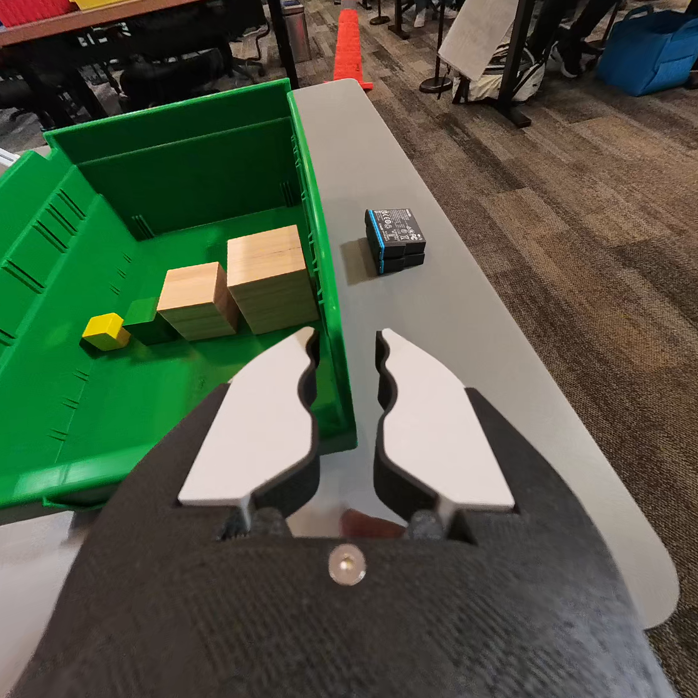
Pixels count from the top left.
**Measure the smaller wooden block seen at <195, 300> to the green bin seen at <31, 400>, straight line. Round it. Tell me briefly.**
I'd say 4 inches.

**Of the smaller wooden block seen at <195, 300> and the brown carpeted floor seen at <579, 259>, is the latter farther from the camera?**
yes

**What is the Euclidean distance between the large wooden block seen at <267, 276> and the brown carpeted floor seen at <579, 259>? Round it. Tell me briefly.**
About 54 inches, straight-line.

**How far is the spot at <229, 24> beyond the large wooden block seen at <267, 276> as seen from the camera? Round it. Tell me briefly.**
Roughly 43 inches farther from the camera.

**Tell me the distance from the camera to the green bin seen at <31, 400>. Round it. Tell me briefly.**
Close to 8 inches.

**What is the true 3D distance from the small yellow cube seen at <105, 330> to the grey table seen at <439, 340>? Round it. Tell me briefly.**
Somewhere around 10 inches.

